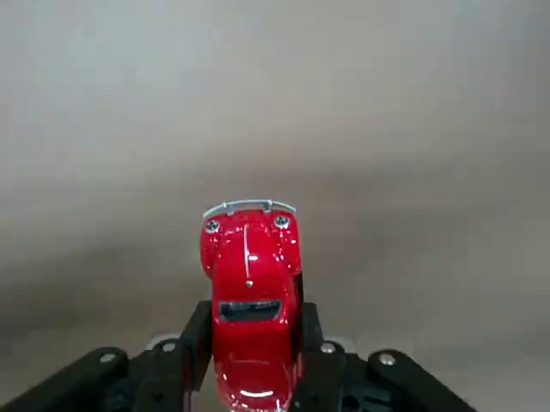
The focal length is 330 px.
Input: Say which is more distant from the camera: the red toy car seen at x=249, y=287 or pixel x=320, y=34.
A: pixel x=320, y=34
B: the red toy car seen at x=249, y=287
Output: A: pixel x=320, y=34
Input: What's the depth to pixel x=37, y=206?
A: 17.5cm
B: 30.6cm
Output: B: 30.6cm
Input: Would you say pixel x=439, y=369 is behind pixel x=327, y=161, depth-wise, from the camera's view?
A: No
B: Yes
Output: B: Yes
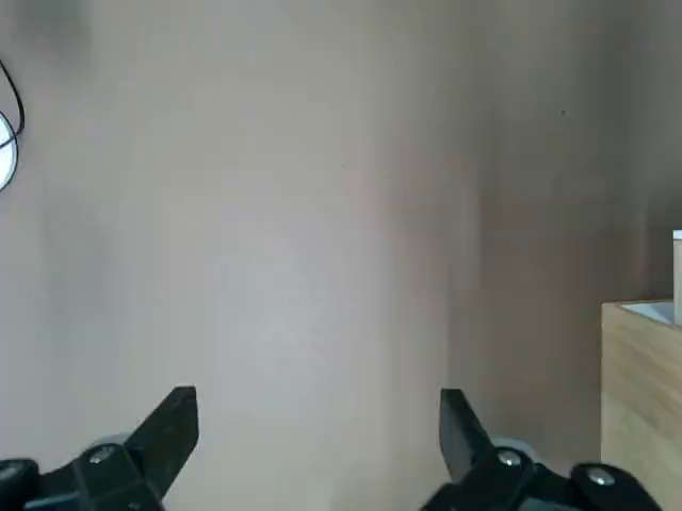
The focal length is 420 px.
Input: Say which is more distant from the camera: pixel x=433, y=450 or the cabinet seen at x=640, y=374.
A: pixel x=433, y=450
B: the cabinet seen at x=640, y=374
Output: A: pixel x=433, y=450
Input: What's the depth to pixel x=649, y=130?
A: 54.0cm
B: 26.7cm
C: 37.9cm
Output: A: 54.0cm
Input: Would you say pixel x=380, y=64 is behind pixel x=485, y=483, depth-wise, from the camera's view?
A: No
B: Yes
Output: B: Yes
